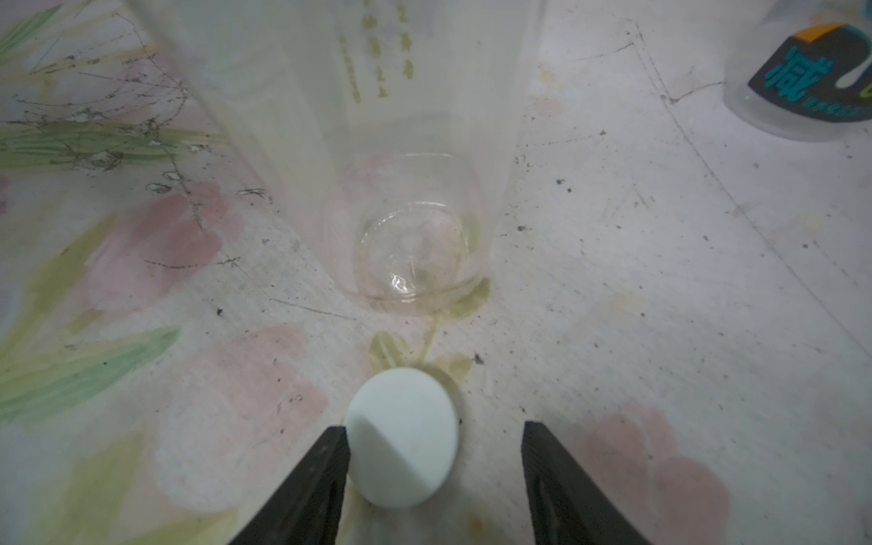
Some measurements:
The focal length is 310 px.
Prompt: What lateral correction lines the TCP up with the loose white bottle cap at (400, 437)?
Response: 11 mm left

